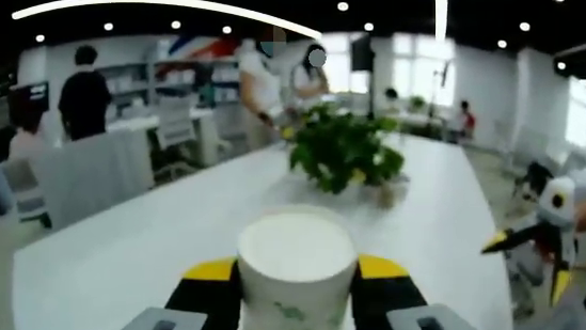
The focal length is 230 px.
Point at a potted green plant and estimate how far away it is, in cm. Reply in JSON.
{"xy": [342, 147], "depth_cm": 58.7}
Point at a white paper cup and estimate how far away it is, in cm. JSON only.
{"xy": [296, 289], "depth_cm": 7.4}
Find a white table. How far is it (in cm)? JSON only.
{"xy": [137, 252], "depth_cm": 46.3}
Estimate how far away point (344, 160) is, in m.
0.573
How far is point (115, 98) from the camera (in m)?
3.489
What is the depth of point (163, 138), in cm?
231.8
